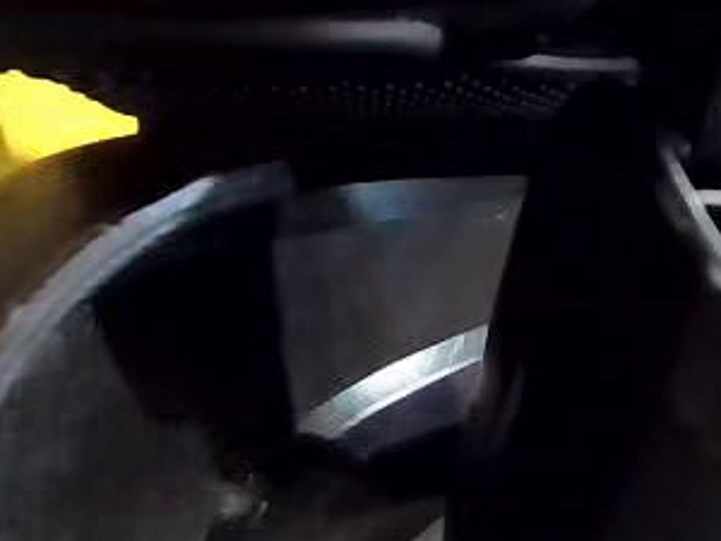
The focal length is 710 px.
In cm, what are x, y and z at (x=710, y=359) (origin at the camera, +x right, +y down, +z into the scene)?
(2.2, 0.6, 4.7)

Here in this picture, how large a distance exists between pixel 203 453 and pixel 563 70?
0.206ft

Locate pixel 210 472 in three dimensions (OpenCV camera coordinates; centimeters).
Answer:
(-2.0, 2.6, 9.5)

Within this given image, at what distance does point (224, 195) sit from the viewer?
69 millimetres

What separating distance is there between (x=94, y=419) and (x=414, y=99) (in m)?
0.05

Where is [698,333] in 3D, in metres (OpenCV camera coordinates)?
(0.022, 0.004, 0.047)

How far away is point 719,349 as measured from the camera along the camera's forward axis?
46 mm

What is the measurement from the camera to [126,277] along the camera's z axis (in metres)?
0.07

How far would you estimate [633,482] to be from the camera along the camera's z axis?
2.10 inches

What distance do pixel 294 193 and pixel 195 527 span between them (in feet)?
0.16

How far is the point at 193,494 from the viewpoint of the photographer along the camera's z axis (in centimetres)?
9.4

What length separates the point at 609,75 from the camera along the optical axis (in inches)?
2.40

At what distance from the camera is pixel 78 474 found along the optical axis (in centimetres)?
8.0

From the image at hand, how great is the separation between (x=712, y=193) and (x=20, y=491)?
7.1 cm

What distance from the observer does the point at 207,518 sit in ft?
0.32

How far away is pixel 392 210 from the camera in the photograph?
89mm

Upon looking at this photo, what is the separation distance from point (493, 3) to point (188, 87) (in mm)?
30

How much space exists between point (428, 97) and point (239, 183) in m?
0.02
